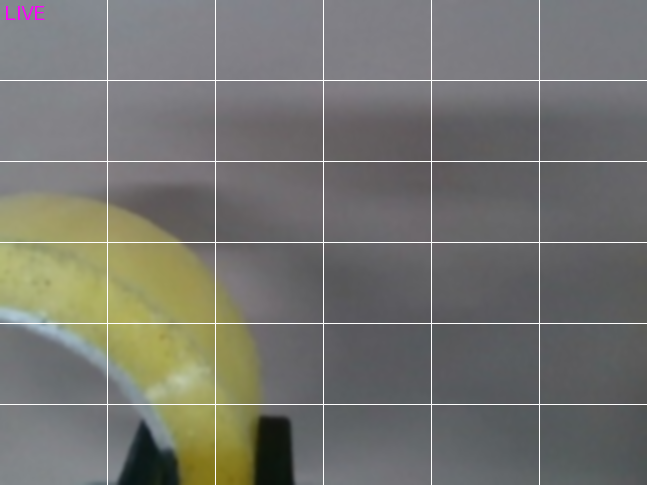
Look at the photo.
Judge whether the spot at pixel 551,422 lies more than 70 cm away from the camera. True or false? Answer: false
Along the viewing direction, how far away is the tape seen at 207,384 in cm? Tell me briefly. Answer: Close to 12.8 cm.
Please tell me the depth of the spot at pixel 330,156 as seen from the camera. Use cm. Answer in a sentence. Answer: The depth is 24.6 cm.
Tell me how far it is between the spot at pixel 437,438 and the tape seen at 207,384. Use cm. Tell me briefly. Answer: Straight line: 18.2 cm.
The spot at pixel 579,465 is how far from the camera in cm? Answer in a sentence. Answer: Its depth is about 29.6 cm.
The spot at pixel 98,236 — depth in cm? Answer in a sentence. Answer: The spot at pixel 98,236 sits about 13.5 cm away.
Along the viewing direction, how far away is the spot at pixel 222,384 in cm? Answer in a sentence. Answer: It's roughly 13.0 cm from the lens.
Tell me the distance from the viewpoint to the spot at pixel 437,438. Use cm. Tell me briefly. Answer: Maybe 28.9 cm.
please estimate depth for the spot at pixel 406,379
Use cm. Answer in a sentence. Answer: It's 27.9 cm away.
